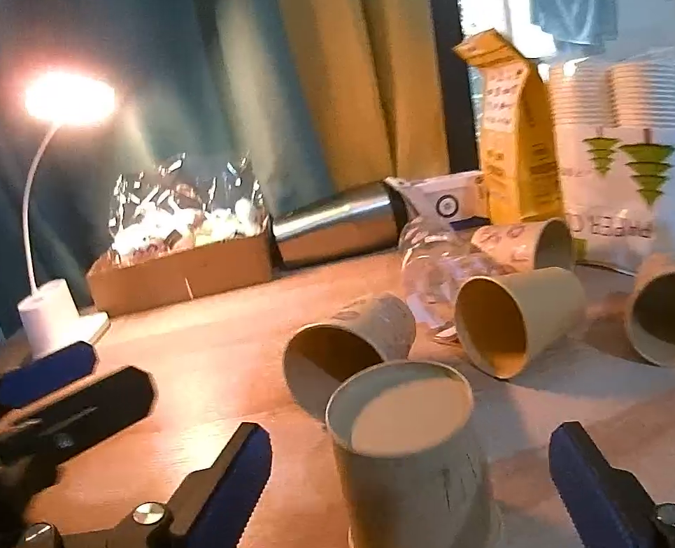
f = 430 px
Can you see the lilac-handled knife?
no
